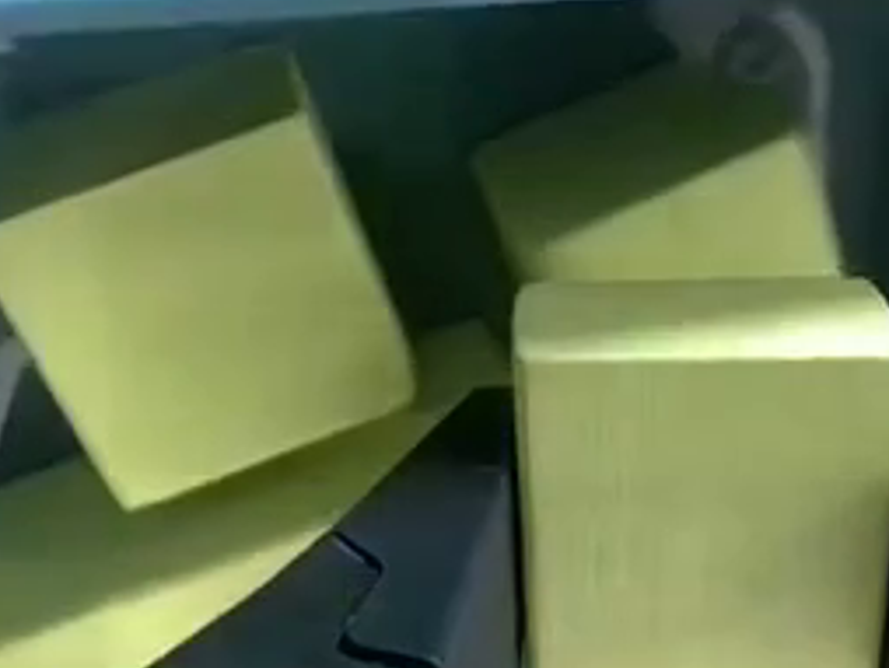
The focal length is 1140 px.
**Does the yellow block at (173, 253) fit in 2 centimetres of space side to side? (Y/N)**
N.

